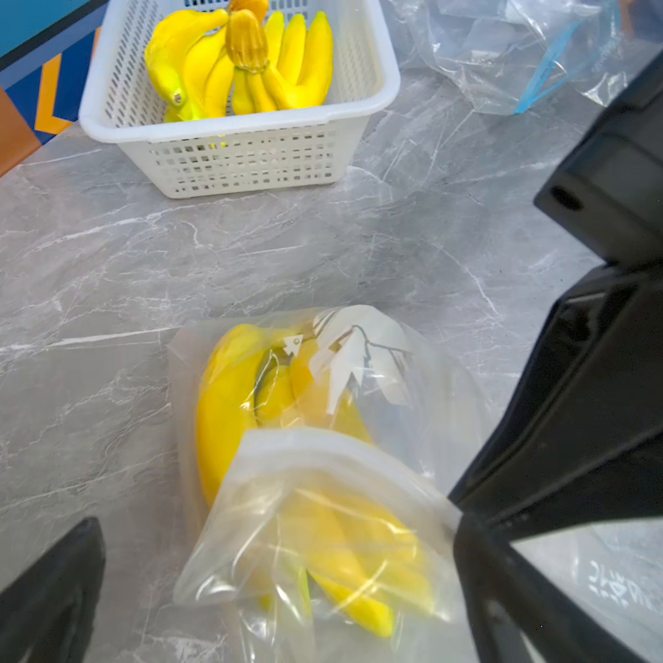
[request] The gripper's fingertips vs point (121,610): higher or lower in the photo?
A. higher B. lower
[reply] A
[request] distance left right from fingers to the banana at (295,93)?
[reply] Right: 1.3 cm.
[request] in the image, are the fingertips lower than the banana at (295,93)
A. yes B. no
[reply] A
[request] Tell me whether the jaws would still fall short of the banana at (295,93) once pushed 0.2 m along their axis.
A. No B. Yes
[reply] B
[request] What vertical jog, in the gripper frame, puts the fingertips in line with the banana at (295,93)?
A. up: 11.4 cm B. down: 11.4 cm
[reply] A
